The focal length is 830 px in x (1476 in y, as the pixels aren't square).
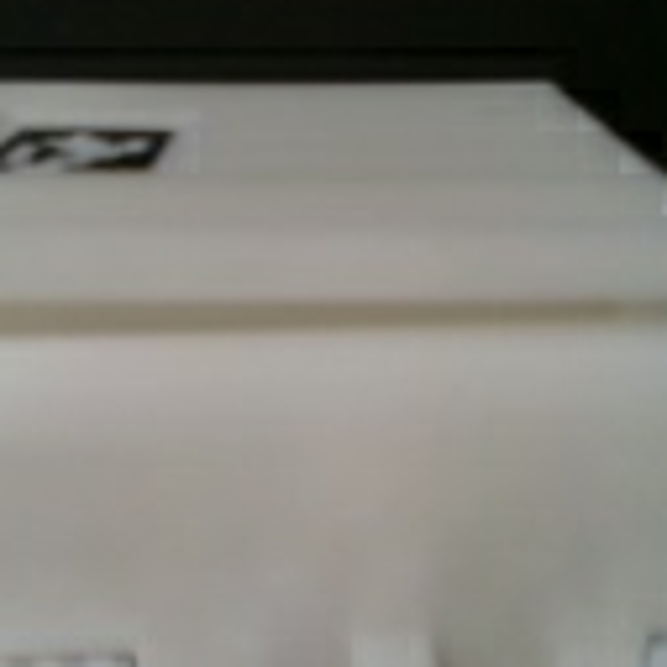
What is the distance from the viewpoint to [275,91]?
0.408 ft

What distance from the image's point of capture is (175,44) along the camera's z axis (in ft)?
0.409

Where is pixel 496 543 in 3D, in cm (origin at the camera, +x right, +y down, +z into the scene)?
(2.0, 1.5, 10.4)

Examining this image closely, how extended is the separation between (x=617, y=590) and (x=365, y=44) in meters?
0.056

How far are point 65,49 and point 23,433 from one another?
4.0cm

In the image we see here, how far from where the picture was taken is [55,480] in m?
0.101

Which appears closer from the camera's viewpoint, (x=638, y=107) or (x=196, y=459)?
(x=196, y=459)

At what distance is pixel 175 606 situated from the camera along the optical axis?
104mm

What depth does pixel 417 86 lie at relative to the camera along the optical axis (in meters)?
0.125

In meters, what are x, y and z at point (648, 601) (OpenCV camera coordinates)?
(0.040, 0.019, 0.106)

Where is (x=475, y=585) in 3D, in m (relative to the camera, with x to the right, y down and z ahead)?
(0.018, 0.018, 0.105)

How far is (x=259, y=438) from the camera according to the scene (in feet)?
0.329

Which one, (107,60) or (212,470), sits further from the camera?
(107,60)

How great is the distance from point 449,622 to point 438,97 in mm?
45

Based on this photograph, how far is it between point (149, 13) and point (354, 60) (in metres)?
0.030

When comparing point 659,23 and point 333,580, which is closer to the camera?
point 333,580

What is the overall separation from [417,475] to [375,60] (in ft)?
0.133

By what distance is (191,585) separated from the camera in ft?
0.340

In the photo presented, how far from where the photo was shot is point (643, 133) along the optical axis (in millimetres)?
127

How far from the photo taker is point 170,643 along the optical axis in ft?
0.345
